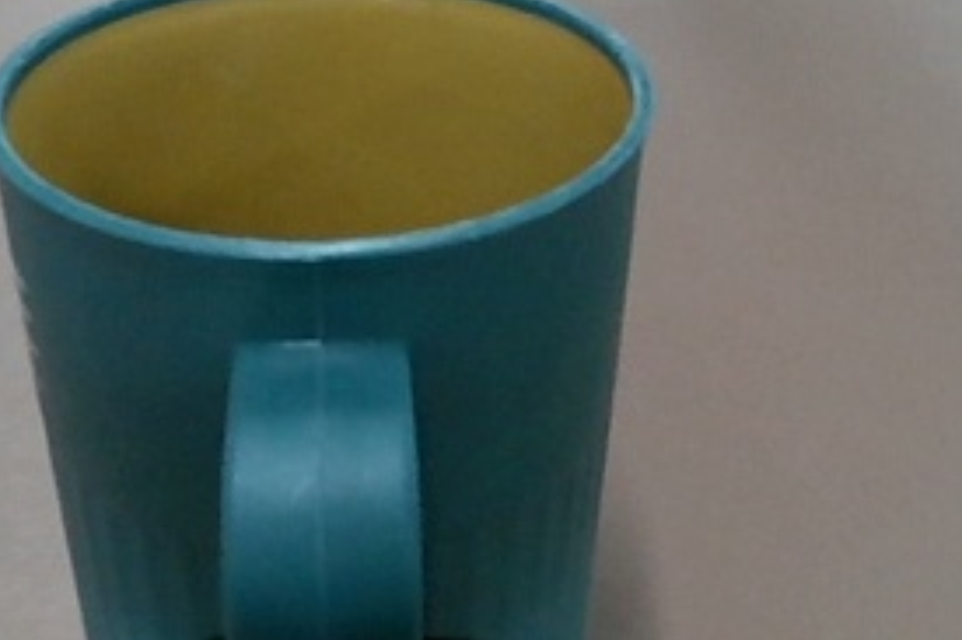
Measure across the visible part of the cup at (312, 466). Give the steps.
Real size ≈ 7.1 cm
Edges: (65, 517), (610, 407)
Apparent size = √((610 − 65)² + (517 − 407)²) = 556 px
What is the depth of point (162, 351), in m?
0.15
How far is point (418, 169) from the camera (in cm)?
21.8
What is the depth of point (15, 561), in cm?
22.1
